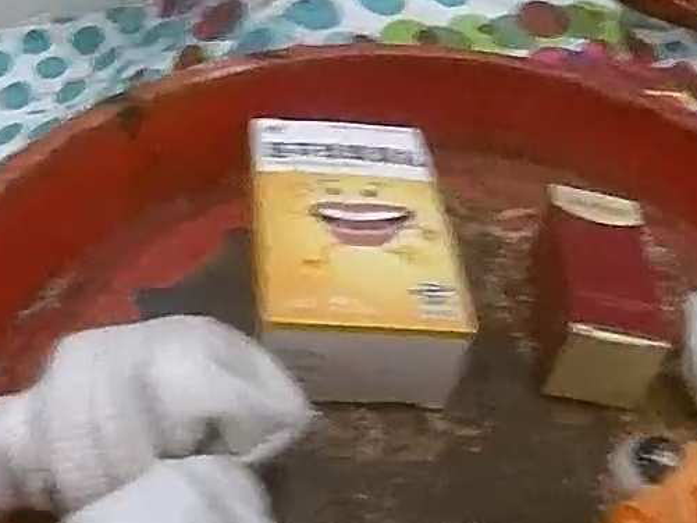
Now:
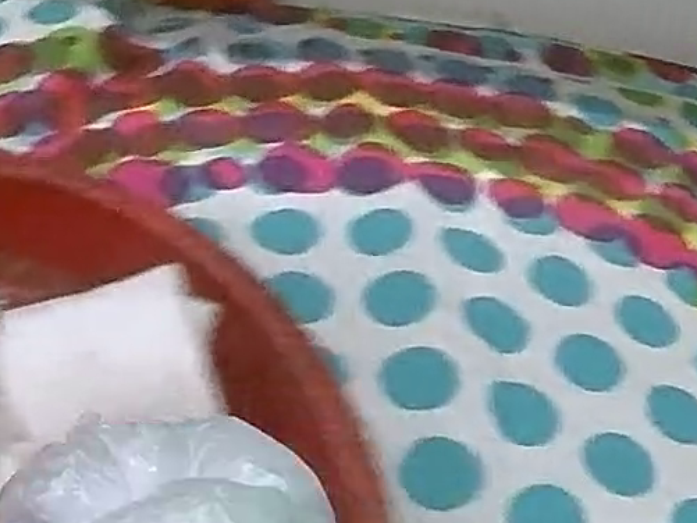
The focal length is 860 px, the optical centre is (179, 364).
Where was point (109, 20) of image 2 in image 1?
[615, 5]
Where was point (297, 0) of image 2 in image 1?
out of view
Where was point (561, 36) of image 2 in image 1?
out of view
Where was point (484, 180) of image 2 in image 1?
out of view
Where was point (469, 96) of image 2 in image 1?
out of view
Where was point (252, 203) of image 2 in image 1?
out of view
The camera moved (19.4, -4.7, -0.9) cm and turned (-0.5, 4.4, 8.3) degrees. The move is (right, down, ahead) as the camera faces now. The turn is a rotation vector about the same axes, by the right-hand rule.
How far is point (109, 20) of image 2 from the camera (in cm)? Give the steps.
In image 1: (615, 5)
Lens distortion: too large to triangulate
Estimated depth ≈ 38.3 cm
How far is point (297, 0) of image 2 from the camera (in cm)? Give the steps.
In image 1: out of view, so can't triangulate
Estimated depth ≈ 43.3 cm
